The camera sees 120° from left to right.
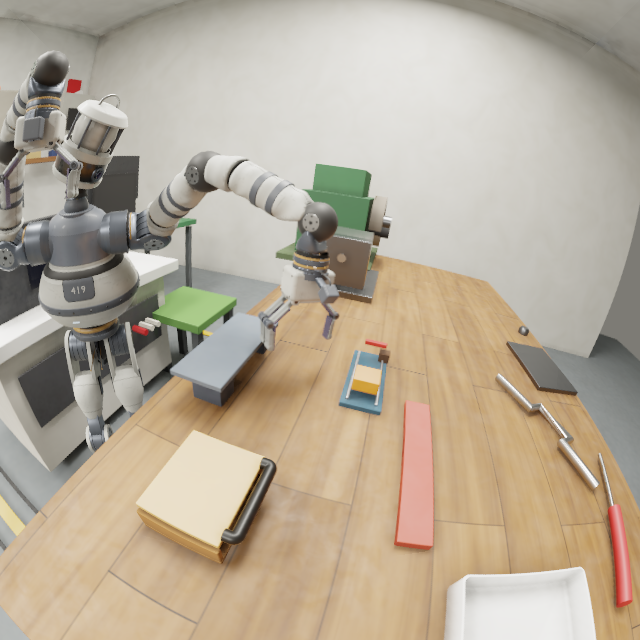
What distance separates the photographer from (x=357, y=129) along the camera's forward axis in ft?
8.646

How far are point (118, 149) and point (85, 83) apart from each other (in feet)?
5.512

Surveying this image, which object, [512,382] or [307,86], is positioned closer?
[512,382]

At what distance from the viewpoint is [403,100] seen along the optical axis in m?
2.397

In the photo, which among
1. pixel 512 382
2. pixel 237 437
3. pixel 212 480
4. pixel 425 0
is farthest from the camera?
pixel 425 0

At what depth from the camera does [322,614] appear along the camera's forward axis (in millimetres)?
219

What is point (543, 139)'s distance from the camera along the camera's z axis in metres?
2.143

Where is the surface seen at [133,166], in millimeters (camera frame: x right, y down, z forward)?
(-1565, -1288, 2006)

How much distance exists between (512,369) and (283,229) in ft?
9.567

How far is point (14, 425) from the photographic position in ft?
2.680

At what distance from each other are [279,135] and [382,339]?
9.574 ft

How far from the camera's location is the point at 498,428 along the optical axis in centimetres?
52.2

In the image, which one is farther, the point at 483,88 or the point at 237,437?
the point at 483,88

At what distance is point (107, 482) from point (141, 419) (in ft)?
0.445

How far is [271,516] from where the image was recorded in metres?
0.331

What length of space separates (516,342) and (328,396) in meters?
0.755

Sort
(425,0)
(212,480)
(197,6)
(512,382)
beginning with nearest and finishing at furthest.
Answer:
(212,480)
(512,382)
(425,0)
(197,6)

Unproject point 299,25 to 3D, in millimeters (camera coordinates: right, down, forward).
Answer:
(-223, -3205, 2219)

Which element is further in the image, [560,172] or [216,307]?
[560,172]

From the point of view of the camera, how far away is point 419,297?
1169 millimetres

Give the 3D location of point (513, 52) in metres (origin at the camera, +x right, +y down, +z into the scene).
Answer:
(1.994, -2.756, 1.815)

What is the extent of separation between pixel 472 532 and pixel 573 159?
3.629 m

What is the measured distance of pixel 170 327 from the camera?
2.319 meters
